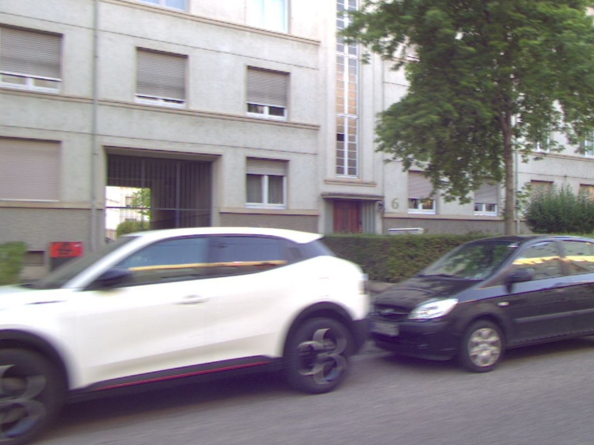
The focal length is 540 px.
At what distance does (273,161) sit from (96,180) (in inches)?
227

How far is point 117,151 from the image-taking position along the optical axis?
17152mm

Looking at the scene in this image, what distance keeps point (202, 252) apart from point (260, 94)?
48.8 ft

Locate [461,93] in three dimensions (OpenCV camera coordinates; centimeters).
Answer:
(326, -247, 1043)

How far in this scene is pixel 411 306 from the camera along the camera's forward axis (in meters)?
5.88

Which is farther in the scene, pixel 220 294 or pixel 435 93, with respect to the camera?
pixel 435 93

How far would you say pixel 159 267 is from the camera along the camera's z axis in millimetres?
4557

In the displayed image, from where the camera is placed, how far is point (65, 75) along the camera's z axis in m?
16.0

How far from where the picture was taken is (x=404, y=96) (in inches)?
407

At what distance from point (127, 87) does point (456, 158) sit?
10.1 m

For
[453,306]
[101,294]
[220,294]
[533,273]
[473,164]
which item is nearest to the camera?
[101,294]

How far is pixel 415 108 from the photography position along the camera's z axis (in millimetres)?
10304

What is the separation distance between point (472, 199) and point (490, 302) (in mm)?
20872

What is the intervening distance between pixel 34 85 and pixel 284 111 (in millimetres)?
7739

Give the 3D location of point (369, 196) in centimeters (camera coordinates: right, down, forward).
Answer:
(282, -97, 2064)

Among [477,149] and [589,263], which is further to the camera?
[477,149]

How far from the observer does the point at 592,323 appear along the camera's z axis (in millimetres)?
6540

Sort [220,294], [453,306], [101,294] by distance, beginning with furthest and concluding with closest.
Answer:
[453,306], [220,294], [101,294]

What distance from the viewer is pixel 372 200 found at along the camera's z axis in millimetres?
20613

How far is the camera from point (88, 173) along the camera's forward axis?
16.2m

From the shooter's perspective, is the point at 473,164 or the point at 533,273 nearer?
the point at 533,273

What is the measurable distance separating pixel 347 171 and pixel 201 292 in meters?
16.4

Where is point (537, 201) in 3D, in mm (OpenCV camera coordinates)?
(9263, -766, 19929)
